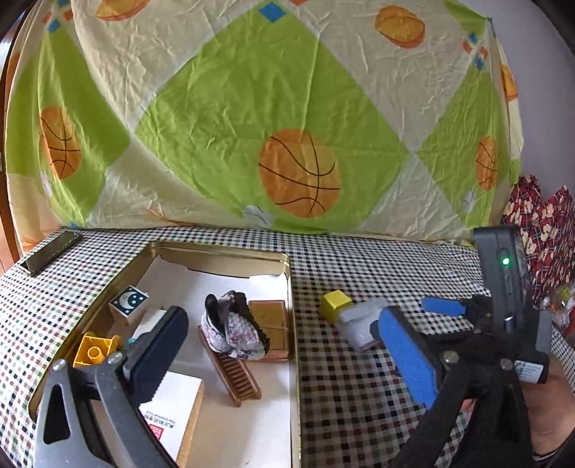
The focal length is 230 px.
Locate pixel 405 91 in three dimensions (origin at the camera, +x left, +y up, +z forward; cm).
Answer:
(-23.9, 29.0, 35.7)

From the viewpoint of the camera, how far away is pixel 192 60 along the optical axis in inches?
10.95

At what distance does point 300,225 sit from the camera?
459mm

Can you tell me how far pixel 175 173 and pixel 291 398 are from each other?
0.389 metres

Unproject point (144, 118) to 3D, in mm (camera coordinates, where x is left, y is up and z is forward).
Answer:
(246, 203, 310)

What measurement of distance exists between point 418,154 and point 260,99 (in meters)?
0.339

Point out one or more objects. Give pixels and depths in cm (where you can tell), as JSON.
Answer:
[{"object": "brown comb", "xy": [234, 375], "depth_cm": 16.5}, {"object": "yellow brick", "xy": [93, 349]}, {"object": "dark phone", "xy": [49, 250]}, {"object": "white box", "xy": [176, 407], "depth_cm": 11.3}, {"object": "yellow cube", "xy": [334, 303], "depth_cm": 25.5}, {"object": "patterned bag", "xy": [538, 210]}]

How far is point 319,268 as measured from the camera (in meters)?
0.374

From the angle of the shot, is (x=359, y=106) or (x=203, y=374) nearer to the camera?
(x=203, y=374)

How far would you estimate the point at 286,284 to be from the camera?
291mm

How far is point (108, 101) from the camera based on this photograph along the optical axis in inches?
10.95

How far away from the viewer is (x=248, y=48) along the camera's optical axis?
0.289 m

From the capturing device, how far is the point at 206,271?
310mm

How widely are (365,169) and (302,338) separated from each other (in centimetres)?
32.6

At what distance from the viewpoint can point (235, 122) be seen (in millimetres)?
342

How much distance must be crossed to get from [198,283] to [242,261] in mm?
68

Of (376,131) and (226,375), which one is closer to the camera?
(226,375)

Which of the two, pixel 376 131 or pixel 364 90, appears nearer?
pixel 364 90
